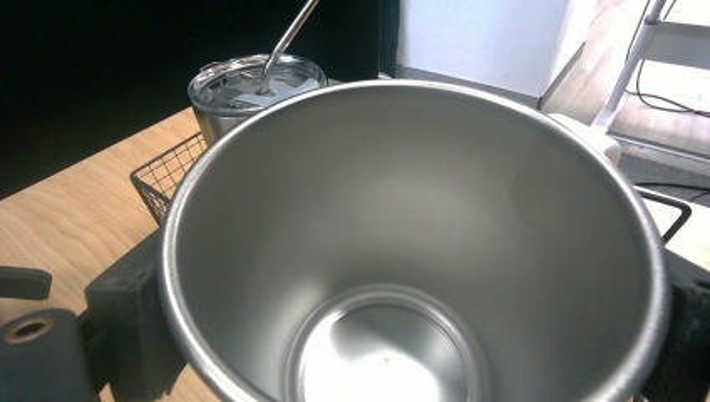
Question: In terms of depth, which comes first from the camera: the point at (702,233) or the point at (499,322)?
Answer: point at (499,322)

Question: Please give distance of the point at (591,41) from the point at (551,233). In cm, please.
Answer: 277.6

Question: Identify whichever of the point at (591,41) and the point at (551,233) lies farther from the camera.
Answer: point at (591,41)

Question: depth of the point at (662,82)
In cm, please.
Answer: 185.2

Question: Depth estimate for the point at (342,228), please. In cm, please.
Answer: 11.9

